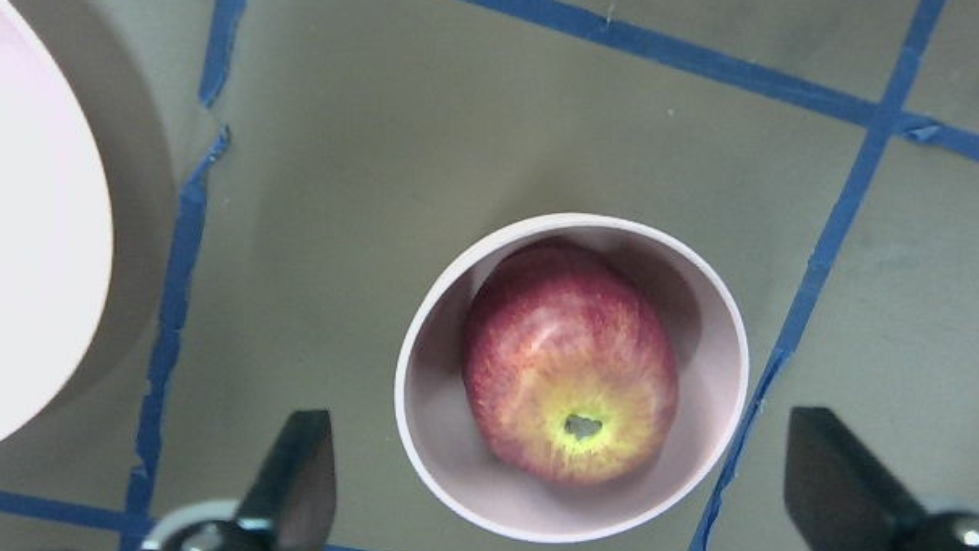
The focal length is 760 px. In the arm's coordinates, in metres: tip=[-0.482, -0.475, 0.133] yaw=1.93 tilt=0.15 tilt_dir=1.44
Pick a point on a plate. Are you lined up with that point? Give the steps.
Plate: pixel (42, 215)
Spot straight below the gripper: (504, 286)
Offset right in the picture ~ -0.154 m
Offset up in the picture ~ 0.025 m
Picture right, in the arm's axes = (cos(yaw), sin(yaw)) = (cos(1.93), sin(1.93)) = (-0.352, 0.936)
Picture up, in the arm's axes = (-sin(yaw), cos(yaw)) = (-0.936, -0.352)
Move = offset right * picture right + offset up * picture up = -0.154 * (-0.352, 0.936) + 0.025 * (-0.936, -0.352) = (0.031, -0.153) m
New position = tip + move = (-0.482, -0.475) + (0.031, -0.153) = (-0.451, -0.628) m
Length of the move = sqrt(0.031**2 + (-0.153)**2) = 0.156 m
Lined up (within 0.02 m)? 0.156 >= 0.02, so no
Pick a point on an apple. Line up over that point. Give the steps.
Apple: pixel (566, 361)
Spot straight below the gripper: (504, 286)
Offset right in the picture ~ 0.016 m
Offset up in the picture ~ -0.017 m
Picture right, in the arm's axes = (cos(yaw), sin(yaw)) = (cos(1.93), sin(1.93)) = (-0.352, 0.936)
Picture up, in the arm's axes = (-sin(yaw), cos(yaw)) = (-0.936, -0.352)
Move = offset right * picture right + offset up * picture up = 0.016 * (-0.352, 0.936) + (-0.017) * (-0.936, -0.352) = (0.010, 0.021) m
New position = tip + move = (-0.482, -0.475) + (0.010, 0.021) = (-0.472, -0.454) m
Length of the move = sqrt(0.010**2 + 0.021**2) = 0.023 m
Lined up before moving (within 0.02 m)? 0.023 >= 0.02, so no
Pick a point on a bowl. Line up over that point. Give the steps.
Bowl: pixel (483, 490)
Spot straight below the gripper: (504, 286)
Offset right in the picture ~ -0.009 m
Offset up in the picture ~ -0.077 m
Picture right, in the arm's axes = (cos(yaw), sin(yaw)) = (cos(1.93), sin(1.93)) = (-0.352, 0.936)
Picture up, in the arm's axes = (-sin(yaw), cos(yaw)) = (-0.936, -0.352)
Move = offset right * picture right + offset up * picture up = -0.009 * (-0.352, 0.936) + (-0.077) * (-0.936, -0.352) = (0.075, 0.019) m
New position = tip + move = (-0.482, -0.475) + (0.075, 0.019) = (-0.407, -0.456) m
Length of the move = sqrt(0.075**2 + 0.019**2) = 0.077 m
Lined up before moving (within 0.02 m)? 0.077 >= 0.02, so no
